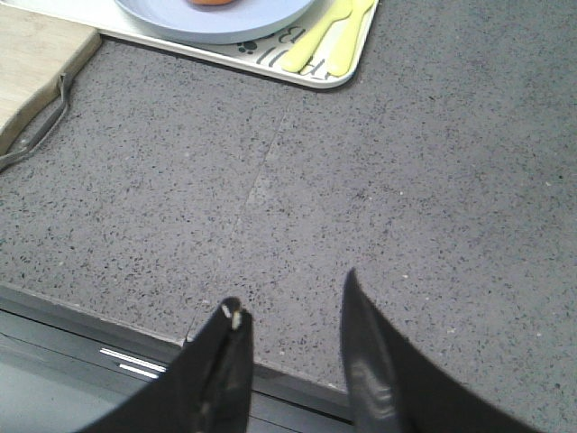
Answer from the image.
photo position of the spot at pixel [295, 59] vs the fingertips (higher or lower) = Higher.
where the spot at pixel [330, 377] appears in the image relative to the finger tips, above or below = Below.
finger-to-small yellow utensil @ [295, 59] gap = 34.5 centimetres.
